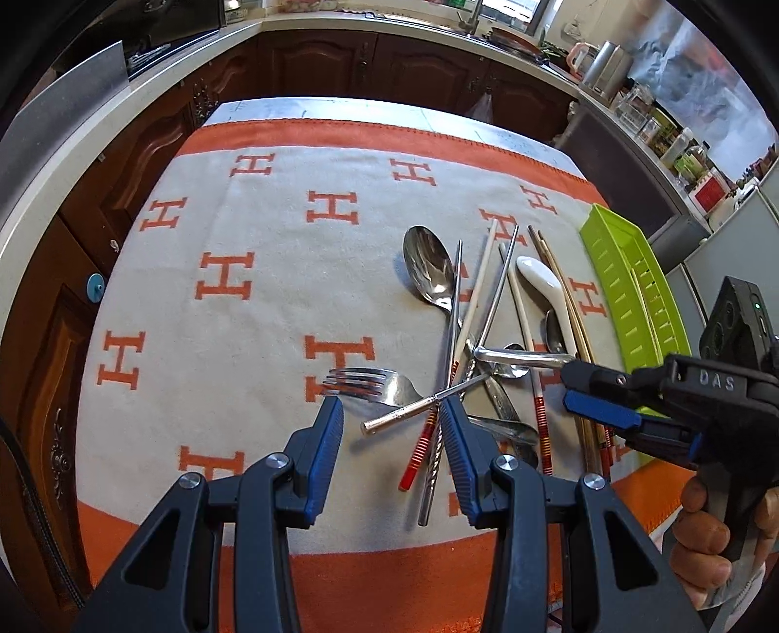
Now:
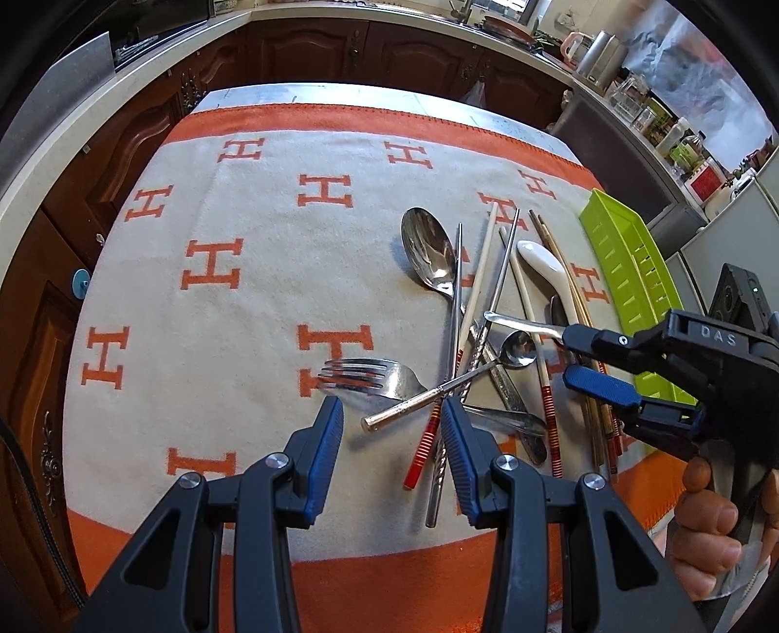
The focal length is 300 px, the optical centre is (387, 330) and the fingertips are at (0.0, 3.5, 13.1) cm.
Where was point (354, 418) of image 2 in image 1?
[355, 422]
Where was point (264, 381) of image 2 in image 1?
[272, 387]
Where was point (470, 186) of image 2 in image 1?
[472, 202]
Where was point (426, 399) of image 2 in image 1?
[422, 406]
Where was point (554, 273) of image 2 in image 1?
[551, 289]
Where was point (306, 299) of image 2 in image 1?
[313, 311]
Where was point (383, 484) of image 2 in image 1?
[380, 485]
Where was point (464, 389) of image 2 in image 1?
[459, 397]
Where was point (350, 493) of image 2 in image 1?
[349, 493]
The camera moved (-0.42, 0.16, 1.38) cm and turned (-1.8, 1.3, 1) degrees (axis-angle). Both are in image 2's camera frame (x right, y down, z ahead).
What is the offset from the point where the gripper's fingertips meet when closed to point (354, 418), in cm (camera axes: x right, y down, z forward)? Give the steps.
In image 1: (355, 422)
Lens distortion: small
With the camera's turn undone = (355, 422) rotated by (1.8, -1.3, -1) degrees = (350, 413)
Disparity in y = 413 - 418 = -5 px, too small to triangulate
Depth by eye ≈ 17.0 cm
Right of the camera = (x - centre x) × depth / focal length = (354 - 387) × 17.0 / 300 = -1.9 cm
Down from the camera = (y - centre y) × depth / focal length = (418 - 330) × 17.0 / 300 = 5.0 cm
From the fingertips = (right, down, depth) - fingertips = (-1.9, 5.0, 17.0) - (0.0, 3.5, 13.1) = (-1.9, 1.5, 3.9) cm
Would the fingertips close on that exact spot? no
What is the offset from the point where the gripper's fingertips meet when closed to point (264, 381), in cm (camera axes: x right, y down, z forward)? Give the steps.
In image 1: (272, 387)
Lens distortion: small
With the camera's turn undone = (272, 387) rotated by (1.8, -1.3, -1) degrees = (266, 380)
Disparity in x = 266 - 264 = 2 px, too small to triangulate
Depth by eye ≈ 16.7 cm
Right of the camera ≈ -7.3 cm
Down from the camera ≈ 3.0 cm
From the fingertips = (right, down, depth) - fingertips = (-7.3, 3.0, 16.7) - (0.0, 3.5, 13.1) = (-7.3, -0.5, 3.6) cm
Would the fingertips close on that exact spot? no
